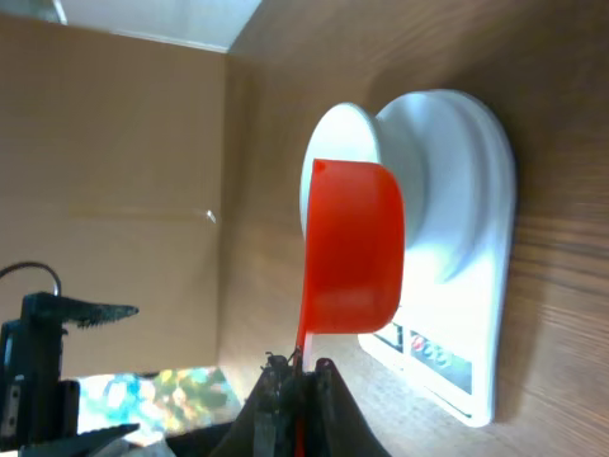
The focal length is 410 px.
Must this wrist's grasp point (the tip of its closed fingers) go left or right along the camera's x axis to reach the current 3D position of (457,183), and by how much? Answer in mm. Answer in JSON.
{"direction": "right", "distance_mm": 92}

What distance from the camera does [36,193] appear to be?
918 mm

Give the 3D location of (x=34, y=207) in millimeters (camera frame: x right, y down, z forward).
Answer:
(-602, -47, 920)

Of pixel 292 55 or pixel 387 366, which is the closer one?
pixel 387 366

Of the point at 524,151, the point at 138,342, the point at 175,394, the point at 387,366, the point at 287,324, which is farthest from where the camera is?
the point at 175,394

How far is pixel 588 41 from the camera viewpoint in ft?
0.706

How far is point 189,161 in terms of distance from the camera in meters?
1.028

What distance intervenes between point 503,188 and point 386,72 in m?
0.198

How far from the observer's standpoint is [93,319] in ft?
1.221

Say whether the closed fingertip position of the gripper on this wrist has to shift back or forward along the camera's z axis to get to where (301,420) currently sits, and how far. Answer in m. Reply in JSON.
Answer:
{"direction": "back", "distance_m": 0.018}

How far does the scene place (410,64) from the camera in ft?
1.163

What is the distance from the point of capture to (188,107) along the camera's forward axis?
39.94 inches

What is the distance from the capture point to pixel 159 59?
3.224ft

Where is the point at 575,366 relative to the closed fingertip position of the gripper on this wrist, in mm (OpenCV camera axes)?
(145, 39, 123)

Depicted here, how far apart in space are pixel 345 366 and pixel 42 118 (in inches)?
34.20

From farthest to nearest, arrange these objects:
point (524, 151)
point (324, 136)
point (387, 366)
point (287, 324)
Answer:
point (287, 324) → point (387, 366) → point (324, 136) → point (524, 151)

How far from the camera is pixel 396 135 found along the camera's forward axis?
266 millimetres

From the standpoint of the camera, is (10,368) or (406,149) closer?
(406,149)

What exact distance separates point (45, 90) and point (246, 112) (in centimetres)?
45.8

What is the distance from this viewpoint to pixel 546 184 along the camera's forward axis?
0.772 ft

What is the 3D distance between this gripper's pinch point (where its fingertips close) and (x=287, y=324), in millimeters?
531

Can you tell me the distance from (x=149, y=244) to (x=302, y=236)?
586mm

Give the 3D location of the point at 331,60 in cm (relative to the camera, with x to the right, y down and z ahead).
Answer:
(3.3, -20.3, 49.6)

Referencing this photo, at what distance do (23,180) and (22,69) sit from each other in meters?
0.240

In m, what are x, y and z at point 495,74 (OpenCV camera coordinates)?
(0.127, -0.102, 0.271)

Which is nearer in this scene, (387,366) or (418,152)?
(418,152)

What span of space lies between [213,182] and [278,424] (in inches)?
40.33
